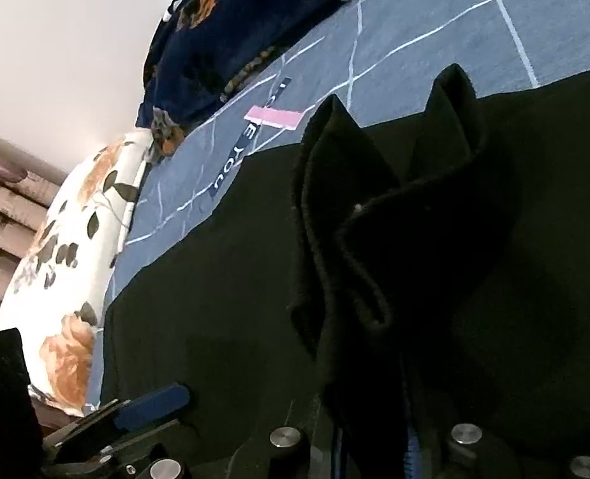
Depth comparison of the surface at (241, 92) and the surface at (66, 216): the farther is the surface at (66, 216).
The distance separating the surface at (168, 404) and the surface at (212, 243) is roughly 125 mm.
The surface at (105, 288) has a depth from the camera of 674 mm.
The depth gap between the surface at (168, 404) and the farther surface at (106, 106) is 598 mm.
